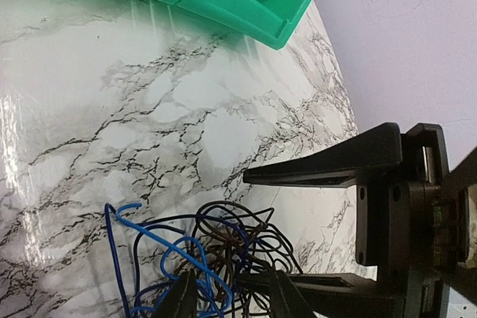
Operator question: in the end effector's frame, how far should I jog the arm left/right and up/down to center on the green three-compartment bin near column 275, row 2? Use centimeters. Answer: 4.1 cm to the right / 11.6 cm up
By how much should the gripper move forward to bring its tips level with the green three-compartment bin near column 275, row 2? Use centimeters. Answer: about 19.7 cm
